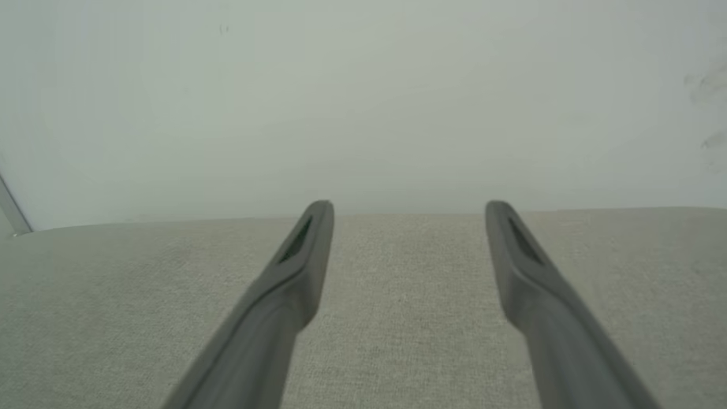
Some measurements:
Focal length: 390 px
The camera sees the spot at x=91, y=143 at a depth of 80.4 cm.
Comparing the spot at x=253, y=166 with the spot at x=602, y=230, the object at greater depth is the spot at x=253, y=166.
The distance from the camera to the spot at x=380, y=188 comes out to 68.5 cm.
Comparing how far the spot at x=253, y=170 and the spot at x=464, y=280 are from the camera, the farther is the spot at x=253, y=170.
